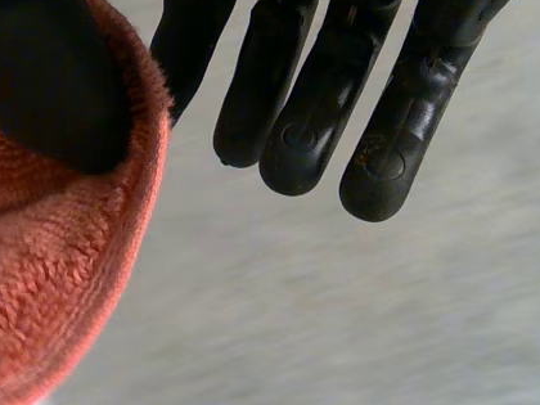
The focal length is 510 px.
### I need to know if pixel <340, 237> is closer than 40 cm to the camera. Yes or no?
no

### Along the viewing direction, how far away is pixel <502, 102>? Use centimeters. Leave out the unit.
57.0

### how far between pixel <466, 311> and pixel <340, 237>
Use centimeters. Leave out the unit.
17.0

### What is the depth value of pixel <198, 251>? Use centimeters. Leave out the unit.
57.6

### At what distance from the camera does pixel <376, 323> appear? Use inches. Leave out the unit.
23.5

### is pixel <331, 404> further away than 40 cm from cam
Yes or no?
yes

